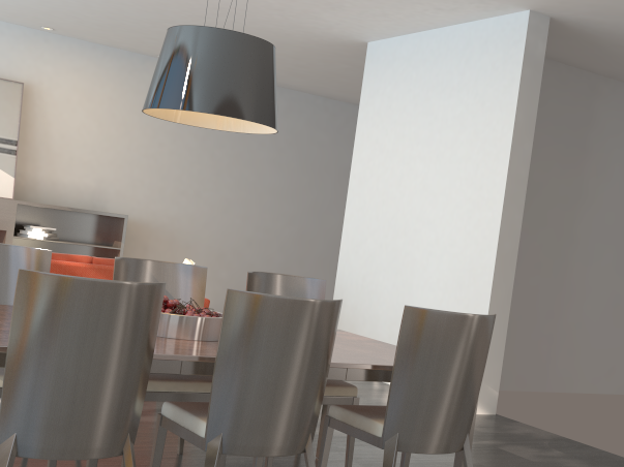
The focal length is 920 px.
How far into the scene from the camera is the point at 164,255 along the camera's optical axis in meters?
11.7

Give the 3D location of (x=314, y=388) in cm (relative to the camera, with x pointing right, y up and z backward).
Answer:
(1, -56, -332)

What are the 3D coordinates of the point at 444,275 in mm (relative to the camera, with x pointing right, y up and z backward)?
(1093, -346, -7515)

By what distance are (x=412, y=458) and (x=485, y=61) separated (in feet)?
11.6

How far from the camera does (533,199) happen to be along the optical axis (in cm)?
856

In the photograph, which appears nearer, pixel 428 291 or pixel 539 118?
pixel 428 291

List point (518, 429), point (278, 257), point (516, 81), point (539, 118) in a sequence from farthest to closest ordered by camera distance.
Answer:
point (278, 257)
point (539, 118)
point (516, 81)
point (518, 429)

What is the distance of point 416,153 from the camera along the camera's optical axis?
805cm

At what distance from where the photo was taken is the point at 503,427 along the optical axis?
6.60 m

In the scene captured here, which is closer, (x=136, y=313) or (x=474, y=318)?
(x=136, y=313)

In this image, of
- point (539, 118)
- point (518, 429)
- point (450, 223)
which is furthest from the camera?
point (539, 118)

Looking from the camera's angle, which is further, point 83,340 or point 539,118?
point 539,118

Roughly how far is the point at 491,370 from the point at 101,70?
6.45m

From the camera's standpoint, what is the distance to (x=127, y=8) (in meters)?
9.03

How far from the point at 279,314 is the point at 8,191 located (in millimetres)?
7978

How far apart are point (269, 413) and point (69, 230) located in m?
8.24

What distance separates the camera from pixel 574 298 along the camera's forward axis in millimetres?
8929

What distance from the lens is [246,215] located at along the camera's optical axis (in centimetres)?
1229

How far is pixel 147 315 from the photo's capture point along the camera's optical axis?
2.97 m

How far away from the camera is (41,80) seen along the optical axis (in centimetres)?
1086

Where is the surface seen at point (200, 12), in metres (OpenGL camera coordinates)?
(-1.05, 2.08, -8.75)

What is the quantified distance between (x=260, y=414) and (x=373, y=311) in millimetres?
5178

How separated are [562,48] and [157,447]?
19.2ft
